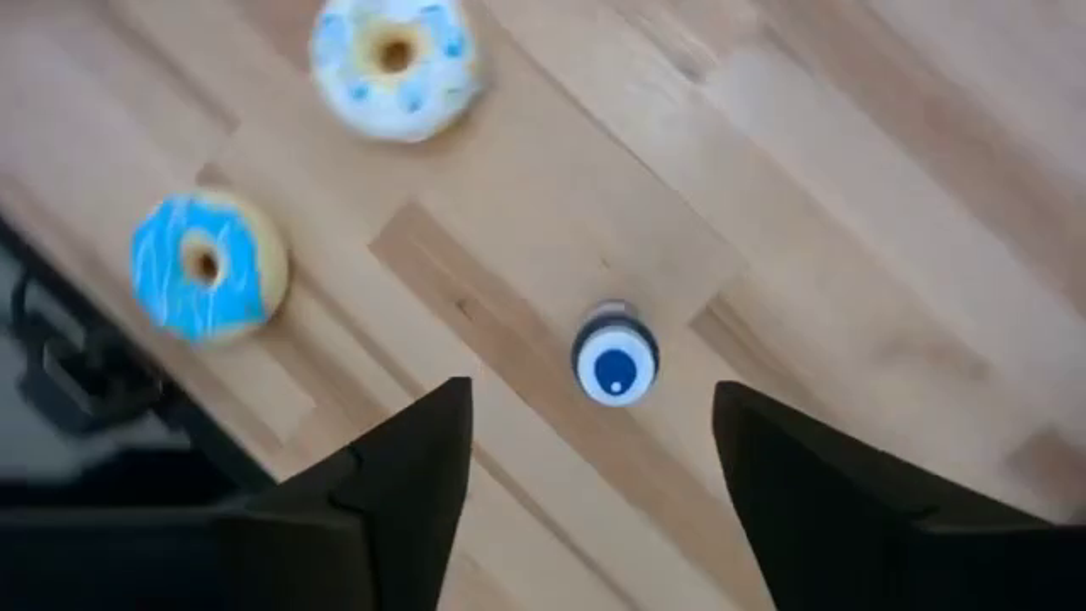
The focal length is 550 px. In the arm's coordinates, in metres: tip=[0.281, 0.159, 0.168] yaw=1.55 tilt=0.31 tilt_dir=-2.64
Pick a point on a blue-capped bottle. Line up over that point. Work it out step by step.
Blue-capped bottle: at (613, 367)
Going straight down, the gripper lands at: (614, 338)
Error right in the image ≈ 0.000 m
Error up in the image ≈ -0.010 m
Image right, in the arm's axes = (cos(yaw), sin(yaw)) = (cos(1.55), sin(1.55)) = (0.021, 1.000)
Image up, in the arm's axes = (-sin(yaw), cos(yaw)) = (-1.000, 0.021)
Move = error right · image right + error up · image up = 0.000 · (0.021, 1.000) + (-0.010) · (-1.000, 0.021) = (0.010, 0.000) m
Target = tip + move = (0.281, 0.159) + (0.010, 0.000) = (0.291, 0.159) m
Distance to move = √(0.010² + 0.000²) = 0.010 m
Lined up before moving (within 0.02 m)? 0.010 < 0.02, so yes
